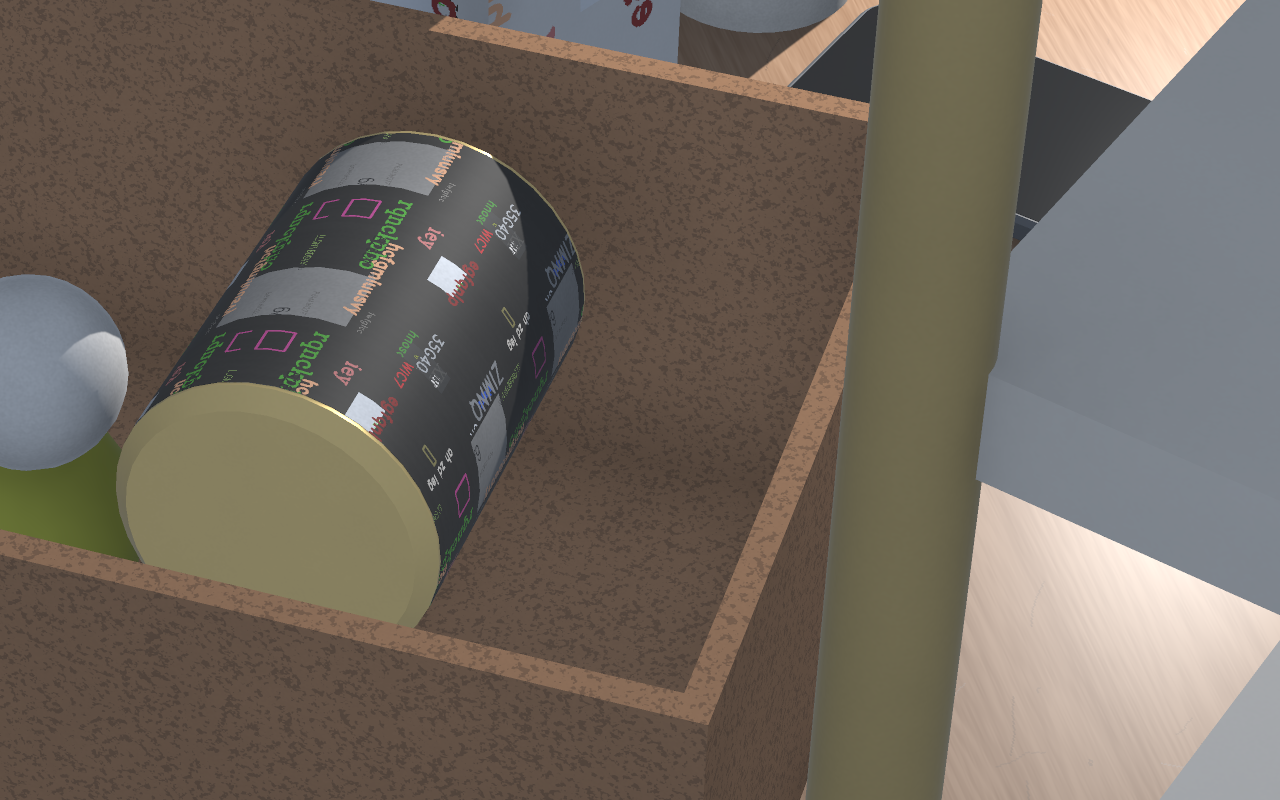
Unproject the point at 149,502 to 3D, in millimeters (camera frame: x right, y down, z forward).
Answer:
(-105, 22, 829)

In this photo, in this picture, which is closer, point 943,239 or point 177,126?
point 943,239

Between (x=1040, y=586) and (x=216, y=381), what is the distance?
23.0cm

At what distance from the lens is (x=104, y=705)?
78.1cm

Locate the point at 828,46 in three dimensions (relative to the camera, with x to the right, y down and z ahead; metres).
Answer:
(0.053, -0.100, 1.088)

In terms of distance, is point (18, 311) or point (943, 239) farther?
point (18, 311)

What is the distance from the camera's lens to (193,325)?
980 millimetres

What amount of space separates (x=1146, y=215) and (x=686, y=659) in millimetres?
453

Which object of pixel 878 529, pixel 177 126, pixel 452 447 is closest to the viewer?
pixel 878 529

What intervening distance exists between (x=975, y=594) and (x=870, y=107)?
51.9 centimetres

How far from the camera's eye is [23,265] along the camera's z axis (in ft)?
3.23

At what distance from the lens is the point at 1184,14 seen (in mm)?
1118

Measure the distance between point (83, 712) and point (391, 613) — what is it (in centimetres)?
7.5

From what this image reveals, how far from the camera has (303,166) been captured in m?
0.94

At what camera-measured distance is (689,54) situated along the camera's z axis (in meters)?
1.09

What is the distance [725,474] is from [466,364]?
137mm

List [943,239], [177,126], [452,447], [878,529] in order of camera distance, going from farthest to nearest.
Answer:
1. [177,126]
2. [452,447]
3. [878,529]
4. [943,239]

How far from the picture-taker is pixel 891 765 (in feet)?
1.58

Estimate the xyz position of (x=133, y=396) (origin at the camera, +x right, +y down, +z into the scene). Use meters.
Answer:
(-0.128, -0.001, 0.973)

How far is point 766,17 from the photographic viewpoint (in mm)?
1101

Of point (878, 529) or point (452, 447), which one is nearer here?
point (878, 529)

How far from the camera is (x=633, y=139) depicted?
899 millimetres

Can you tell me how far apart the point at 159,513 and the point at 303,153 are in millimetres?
134
